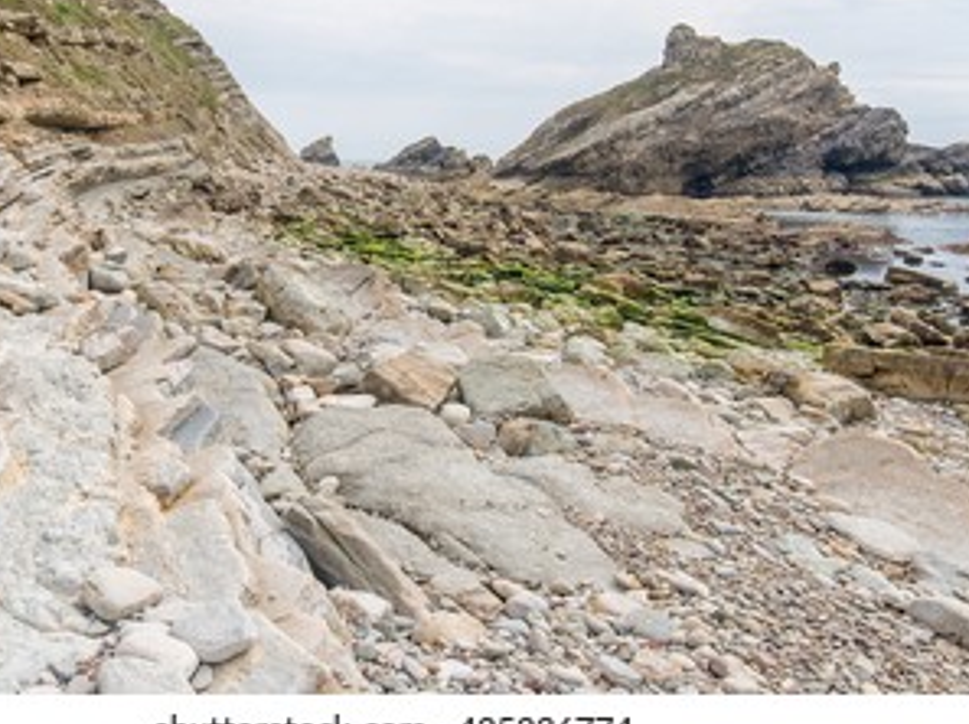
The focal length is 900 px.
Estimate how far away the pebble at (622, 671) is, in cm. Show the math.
Edges: (597, 655), (640, 686)
Actual size ≈ 29.8 cm
Size in the image = sqrt((640 - 597)^2 + (686 - 655)^2) = 53 px
Depth = focal length * actual size / size in the image = 900 * 29.8 / 53 = 506.0 cm
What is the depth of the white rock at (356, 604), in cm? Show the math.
Edges: (329, 594), (391, 610)
Actual size ≈ 39.4 cm
Size in the image = sqrt((391 - 329)^2 + (610 - 594)^2) = 64 px
Depth = focal length * actual size / size in the image = 900 * 39.4 / 64 = 554.1 cm
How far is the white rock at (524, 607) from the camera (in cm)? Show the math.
Edges: (505, 607), (549, 606)
Actual size ≈ 28.0 cm
Size in the image = sqrt((549 - 505)^2 + (607 - 606)^2) = 44 px
Depth = focal length * actual size / size in the image = 900 * 28.0 / 44 = 572.7 cm
